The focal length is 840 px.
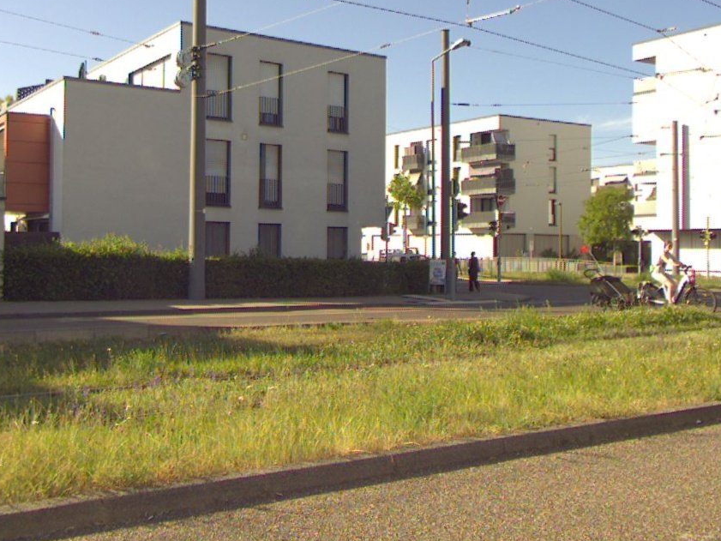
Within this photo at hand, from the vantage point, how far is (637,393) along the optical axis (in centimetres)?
778

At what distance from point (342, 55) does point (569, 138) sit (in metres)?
54.8

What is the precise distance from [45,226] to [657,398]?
21426mm

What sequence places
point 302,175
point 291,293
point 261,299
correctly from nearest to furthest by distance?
point 261,299, point 291,293, point 302,175

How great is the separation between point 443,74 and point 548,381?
27.4 metres

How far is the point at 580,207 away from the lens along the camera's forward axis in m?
71.7

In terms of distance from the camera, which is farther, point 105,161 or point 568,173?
point 568,173

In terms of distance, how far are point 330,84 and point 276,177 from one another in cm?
457

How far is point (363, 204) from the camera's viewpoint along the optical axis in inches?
1336

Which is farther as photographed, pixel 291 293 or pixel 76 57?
pixel 76 57

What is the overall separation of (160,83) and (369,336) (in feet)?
57.9

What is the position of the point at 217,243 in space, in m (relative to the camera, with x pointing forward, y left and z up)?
(29.64, 5.10, 0.90)

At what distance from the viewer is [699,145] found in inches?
2448

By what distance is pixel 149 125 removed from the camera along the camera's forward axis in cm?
2744

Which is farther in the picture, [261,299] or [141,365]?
[261,299]

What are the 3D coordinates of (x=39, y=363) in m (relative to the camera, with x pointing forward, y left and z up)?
(9.66, 3.83, -1.08)

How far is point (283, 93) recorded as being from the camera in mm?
31203

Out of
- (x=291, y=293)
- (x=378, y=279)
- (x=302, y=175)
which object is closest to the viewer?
(x=291, y=293)

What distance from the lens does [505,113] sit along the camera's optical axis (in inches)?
3095

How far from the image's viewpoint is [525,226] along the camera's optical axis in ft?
264

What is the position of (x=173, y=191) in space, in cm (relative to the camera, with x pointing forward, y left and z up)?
(2817, 640, 259)

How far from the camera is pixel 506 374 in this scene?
9.10 metres

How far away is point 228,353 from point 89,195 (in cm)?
1722
